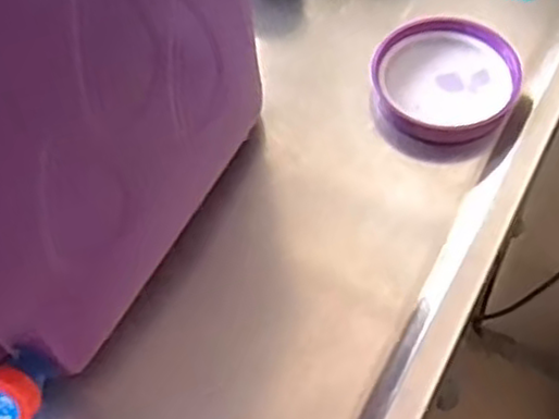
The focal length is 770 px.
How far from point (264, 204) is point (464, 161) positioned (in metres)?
0.159

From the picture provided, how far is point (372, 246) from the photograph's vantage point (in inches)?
22.38

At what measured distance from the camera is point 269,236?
0.588 metres

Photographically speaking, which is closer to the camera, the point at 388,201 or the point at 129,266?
the point at 129,266

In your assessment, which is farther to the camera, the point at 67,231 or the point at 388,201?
the point at 388,201

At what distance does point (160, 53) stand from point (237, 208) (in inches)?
7.71

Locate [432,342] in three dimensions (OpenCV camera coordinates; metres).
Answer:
(0.101, 0.087, 0.508)

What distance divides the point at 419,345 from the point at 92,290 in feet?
0.698

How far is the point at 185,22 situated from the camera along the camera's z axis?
0.432 m

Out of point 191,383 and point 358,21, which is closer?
point 191,383

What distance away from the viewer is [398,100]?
629 mm

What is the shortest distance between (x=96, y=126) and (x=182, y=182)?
0.135 metres

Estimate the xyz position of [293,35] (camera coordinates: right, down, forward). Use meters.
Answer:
(0.012, -0.159, 0.698)

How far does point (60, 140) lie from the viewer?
369 millimetres

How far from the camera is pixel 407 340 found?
514mm

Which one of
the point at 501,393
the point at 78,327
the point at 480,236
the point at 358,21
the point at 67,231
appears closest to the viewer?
the point at 67,231

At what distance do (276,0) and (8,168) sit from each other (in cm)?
41.6

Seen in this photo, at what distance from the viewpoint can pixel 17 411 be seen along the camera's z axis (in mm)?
474

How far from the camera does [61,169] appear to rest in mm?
382

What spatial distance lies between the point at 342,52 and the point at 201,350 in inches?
11.36

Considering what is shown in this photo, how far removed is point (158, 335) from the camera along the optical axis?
56.0 centimetres

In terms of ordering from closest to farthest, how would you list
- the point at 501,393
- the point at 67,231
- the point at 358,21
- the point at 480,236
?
the point at 67,231
the point at 480,236
the point at 358,21
the point at 501,393

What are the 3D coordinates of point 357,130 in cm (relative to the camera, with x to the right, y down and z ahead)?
(6.3, -6.5, 62.1)
